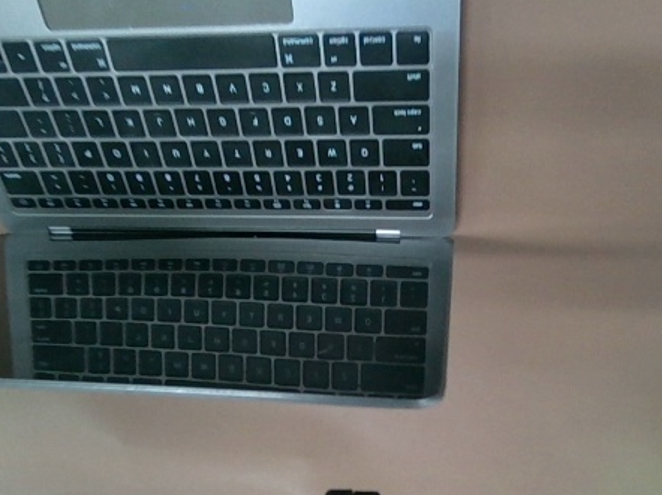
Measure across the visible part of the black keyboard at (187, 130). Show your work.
Actual span ≈ 10.0 cm
Edge pixels: (186, 37), (189, 209)
Span in pixels = √((189 − 186)² + (209 − 37)²) = 172 px
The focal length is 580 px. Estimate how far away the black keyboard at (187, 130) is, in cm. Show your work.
Depth = focal length × actual span / span in pixels = 580 × 10.0 / 172 = 33.7 cm
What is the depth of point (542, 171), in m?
0.337
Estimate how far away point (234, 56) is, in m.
0.307
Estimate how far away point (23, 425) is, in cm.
51.8
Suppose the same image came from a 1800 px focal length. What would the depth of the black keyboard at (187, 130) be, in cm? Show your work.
Depth = focal length × actual span / span in pixels = 1800 × 10.0 / 172 = 104.7 cm
